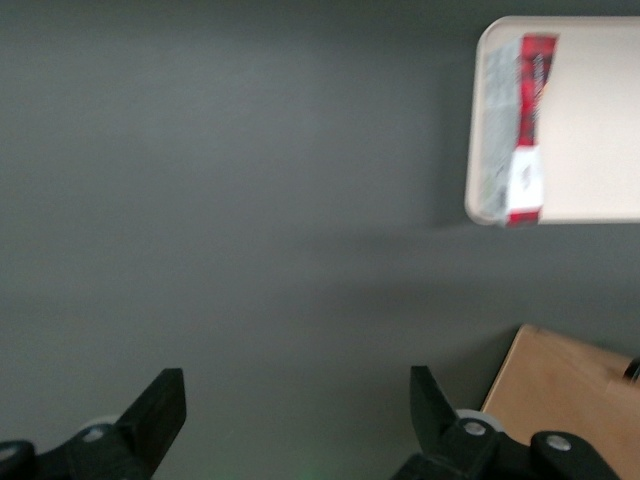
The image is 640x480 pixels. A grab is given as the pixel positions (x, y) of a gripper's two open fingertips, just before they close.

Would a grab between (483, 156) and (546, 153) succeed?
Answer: Yes

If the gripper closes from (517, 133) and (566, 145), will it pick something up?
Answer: No

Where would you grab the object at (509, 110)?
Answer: [[484, 151], [545, 153]]

